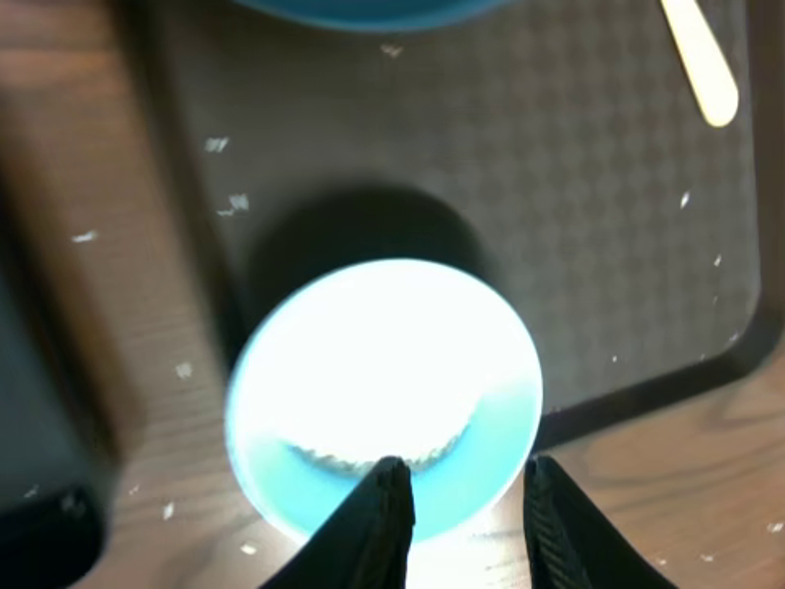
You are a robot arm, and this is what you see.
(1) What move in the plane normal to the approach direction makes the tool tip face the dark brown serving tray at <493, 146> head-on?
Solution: Right by 14mm, up by 27mm.
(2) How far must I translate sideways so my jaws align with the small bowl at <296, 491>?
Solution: Left by 69mm.
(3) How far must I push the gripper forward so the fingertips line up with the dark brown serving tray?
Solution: 177mm.
